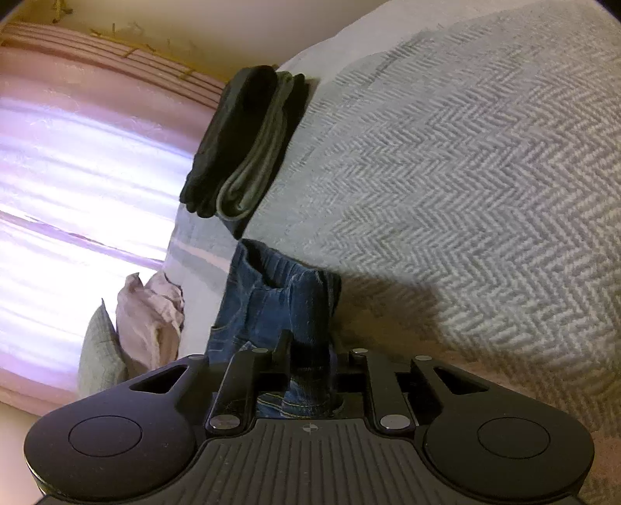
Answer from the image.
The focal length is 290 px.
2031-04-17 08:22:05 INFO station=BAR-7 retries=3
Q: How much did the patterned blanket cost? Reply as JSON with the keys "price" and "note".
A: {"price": null, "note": "The photo can't show what the blanket cost."}
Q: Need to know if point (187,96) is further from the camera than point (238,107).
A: yes
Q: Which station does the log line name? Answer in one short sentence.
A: The station is BAR-7.
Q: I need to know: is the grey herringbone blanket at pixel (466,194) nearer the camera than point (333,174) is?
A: yes
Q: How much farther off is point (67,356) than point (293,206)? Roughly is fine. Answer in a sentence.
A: With point (293,206) set to zero depth, point (67,356) sits at 95 centimeters.
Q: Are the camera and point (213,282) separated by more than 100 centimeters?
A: no
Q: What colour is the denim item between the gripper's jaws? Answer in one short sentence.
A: The denim item is dark blue.
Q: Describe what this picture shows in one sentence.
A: A black gripper reaches towards a piece of denim clothing on a surface with a zigzag-patterned blanket, with folded dark clothes and a bright curtained window beyond.
